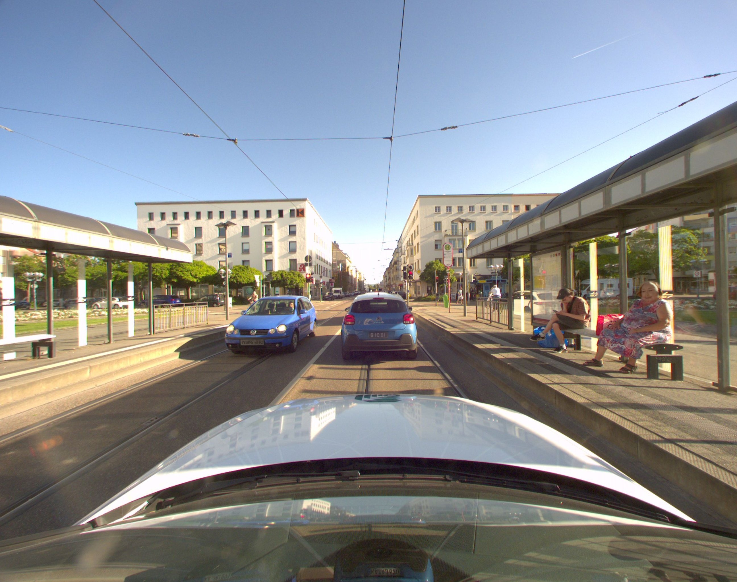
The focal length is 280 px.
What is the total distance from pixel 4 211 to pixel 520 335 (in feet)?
33.9

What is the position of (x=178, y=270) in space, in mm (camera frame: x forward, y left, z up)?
(35948, 25364, 2433)

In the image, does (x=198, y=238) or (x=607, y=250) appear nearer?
(x=607, y=250)

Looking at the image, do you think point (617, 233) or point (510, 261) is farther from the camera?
point (510, 261)

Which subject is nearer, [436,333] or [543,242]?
[543,242]

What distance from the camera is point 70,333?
431 inches

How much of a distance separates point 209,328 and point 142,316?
14358 millimetres

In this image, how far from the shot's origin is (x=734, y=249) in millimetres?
53896

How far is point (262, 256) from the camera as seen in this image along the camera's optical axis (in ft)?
159

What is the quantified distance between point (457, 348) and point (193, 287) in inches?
2154

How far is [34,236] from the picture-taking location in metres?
4.66

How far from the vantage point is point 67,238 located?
5.17m

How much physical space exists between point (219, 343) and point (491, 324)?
8930 mm

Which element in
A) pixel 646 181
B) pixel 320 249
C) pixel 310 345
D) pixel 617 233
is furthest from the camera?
pixel 320 249

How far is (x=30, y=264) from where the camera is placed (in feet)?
177

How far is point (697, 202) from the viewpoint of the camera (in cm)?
362

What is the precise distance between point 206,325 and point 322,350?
6859mm

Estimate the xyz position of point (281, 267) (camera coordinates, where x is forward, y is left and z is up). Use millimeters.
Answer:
(48638, 16177, 3761)

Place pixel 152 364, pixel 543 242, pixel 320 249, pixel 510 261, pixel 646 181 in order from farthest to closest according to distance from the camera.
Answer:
pixel 320 249 > pixel 510 261 > pixel 543 242 > pixel 152 364 > pixel 646 181

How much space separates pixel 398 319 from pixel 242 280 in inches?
1446

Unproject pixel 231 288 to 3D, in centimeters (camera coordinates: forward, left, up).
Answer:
(4019, 2075, 12)

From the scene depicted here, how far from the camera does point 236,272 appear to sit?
38.0m

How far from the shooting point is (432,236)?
48.4 meters
